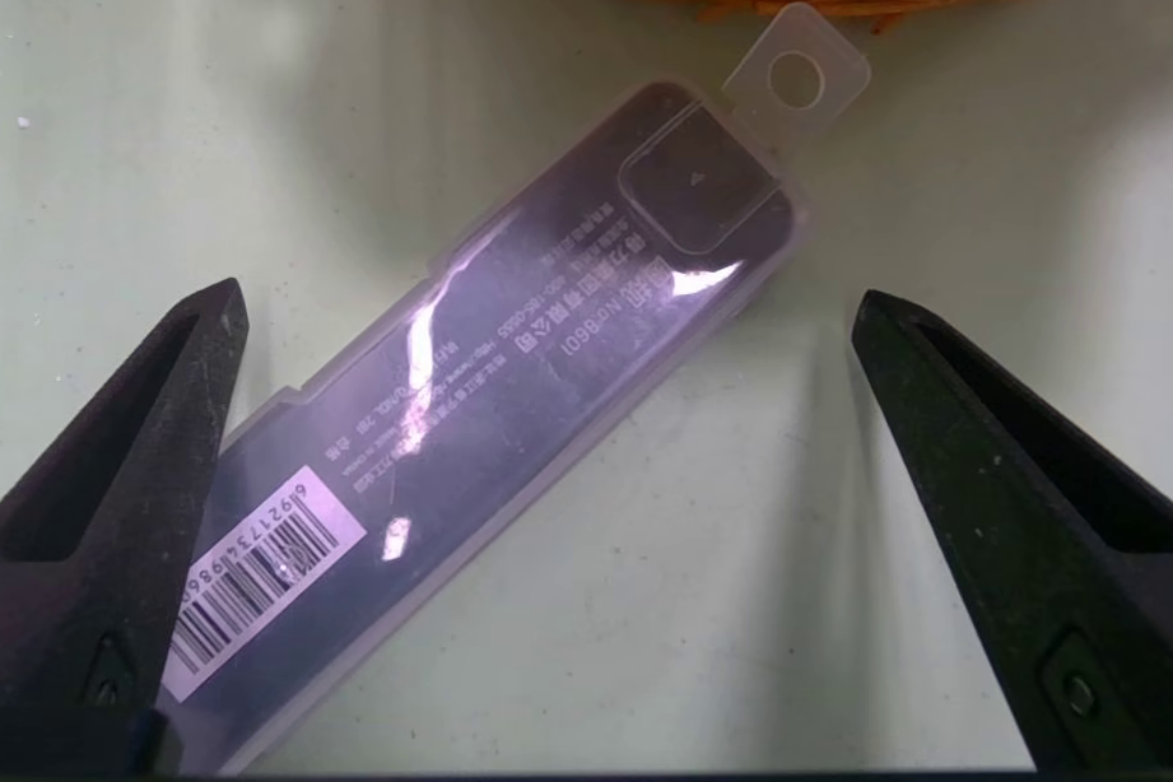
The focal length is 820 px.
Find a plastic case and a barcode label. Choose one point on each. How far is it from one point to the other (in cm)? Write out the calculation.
Plastic case: at (386, 462), depth: about 11.7 cm
Barcode label: at (273, 555), depth: about 11.5 cm
Gap in the image plane: about 2.0 cm
Depth gap = 11.7 - 11.5 = 0.2 cm
Distance = sqrt(gap in the image plane^2 + depth gap^2) = sqrt(2.0^2 + 0.2^2) = 2.0 cm
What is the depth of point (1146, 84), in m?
0.14
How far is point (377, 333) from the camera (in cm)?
12.2
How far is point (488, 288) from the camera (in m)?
0.12
